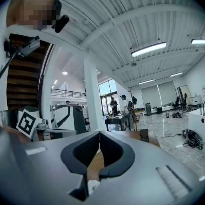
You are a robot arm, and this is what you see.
If you stretched a string from pixel (100,158) straight to pixel (55,108), how long would it be? A rough figure will do. Write numbers in words.
=> One hundred twenty-four centimetres.
I need to know which of pixel (92,99) and pixel (120,71) is farther from the camera.
=> Pixel (120,71).
What's the range from the camera to pixel (90,127)? A rough figure will do. Write numbers in words.
=> One hundred twenty-seven centimetres.
Find the difference in distance from the camera, pixel (55,108) versus pixel (100,158). A rough figure will do. Write numbers in words.
=> Sixty-eight centimetres.
Could you check if pixel (133,116) is closer to the camera than 500 centimetres? Write 1 for yes and 0 for no.
=> 1
depth from camera for pixel (134,121)
A rough figure will do. Write numbers in words.
=> Three hundred sixty-three centimetres.
How far from pixel (133,116) is pixel (120,71)? A rough figure will do. Write numbers in words.
=> Two hundred twelve centimetres.
